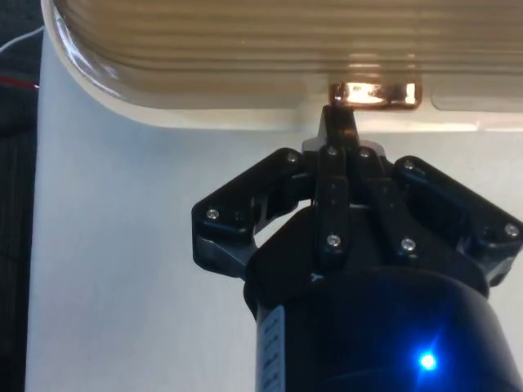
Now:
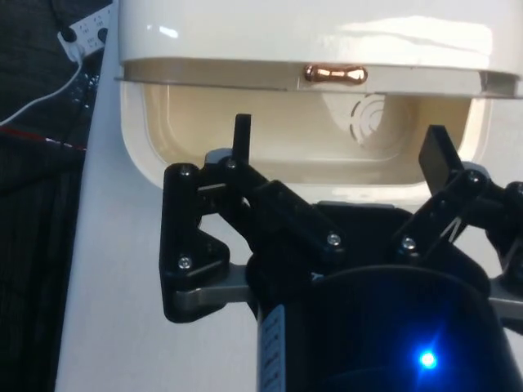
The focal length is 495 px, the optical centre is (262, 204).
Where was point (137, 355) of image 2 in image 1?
[123, 353]
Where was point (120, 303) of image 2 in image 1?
[96, 288]
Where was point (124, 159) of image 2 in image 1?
[88, 96]
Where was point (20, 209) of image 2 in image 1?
[8, 166]
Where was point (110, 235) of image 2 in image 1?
[77, 201]
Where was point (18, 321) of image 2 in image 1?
[15, 289]
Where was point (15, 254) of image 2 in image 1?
[6, 217]
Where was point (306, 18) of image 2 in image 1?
out of view
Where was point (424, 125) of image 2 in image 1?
[518, 34]
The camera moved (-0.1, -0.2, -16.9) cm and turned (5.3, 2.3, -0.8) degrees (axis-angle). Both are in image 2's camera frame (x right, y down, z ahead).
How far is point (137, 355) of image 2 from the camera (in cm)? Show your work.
Match in image 1: (123, 353)
Lens distortion: small
With the camera's turn undone = (123, 353) rotated by (-5.3, -2.3, 0.8) degrees = (94, 405)
Shift in y = 405 - 355 = 50 px
Pixels from centre = 405 - 204 = 201 px
Depth = (focal length · move down - pixels from centre · move ahead) / shift = (495 · (-0.2) - 201 · (-16.9)) / 50 = (-99 - (-3396.9)) / 50 = 3297.9 / 50 = 66.0 cm
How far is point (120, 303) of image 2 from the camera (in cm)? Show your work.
Match in image 1: (96, 288)
Lens distortion: small
With the camera's turn undone = (96, 288) rotated by (-5.3, -2.3, 0.8) degrees = (68, 335)
Shift in x = 68 - 120 = -52 px
Pixels from centre = 68 - 262 = -194 px
Depth = (focal length · move right - pixels from centre · move ahead) / shift = (495 · (-0.1) - (-194) · (-16.9)) / (-52) = (-49.5 - 3278.6) / (-52) = -3328.1 / (-52) = 64.0 cm
